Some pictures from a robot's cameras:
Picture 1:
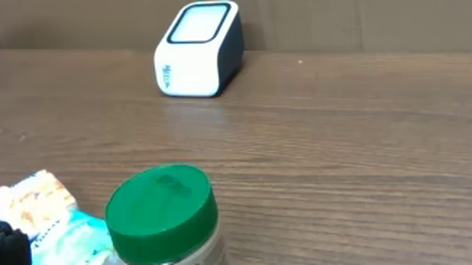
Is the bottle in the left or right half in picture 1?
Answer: left
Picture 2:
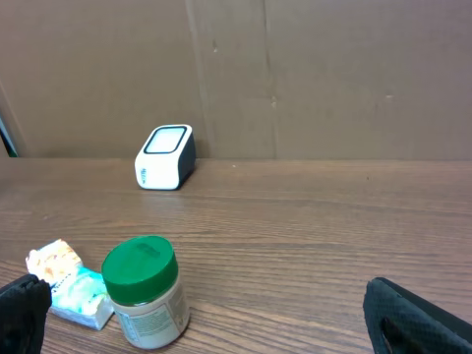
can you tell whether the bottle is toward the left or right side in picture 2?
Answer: left
